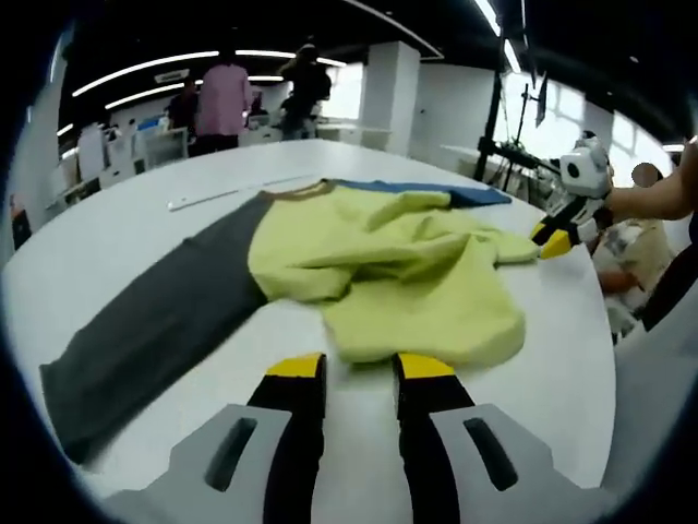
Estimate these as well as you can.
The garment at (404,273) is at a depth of 18 centimetres.
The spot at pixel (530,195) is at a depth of 156 centimetres.
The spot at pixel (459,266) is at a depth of 18 centimetres.
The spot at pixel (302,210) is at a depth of 28 centimetres.
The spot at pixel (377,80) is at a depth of 352 centimetres.
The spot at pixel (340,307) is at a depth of 16 centimetres.
